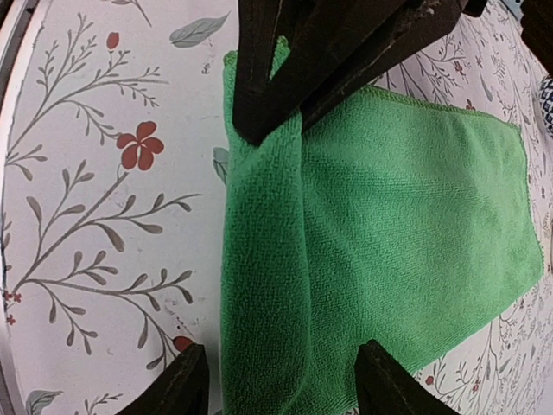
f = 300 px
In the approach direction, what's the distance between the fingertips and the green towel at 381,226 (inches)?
2.3
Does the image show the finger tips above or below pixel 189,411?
above
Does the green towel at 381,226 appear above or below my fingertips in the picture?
above
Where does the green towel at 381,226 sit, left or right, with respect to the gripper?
right
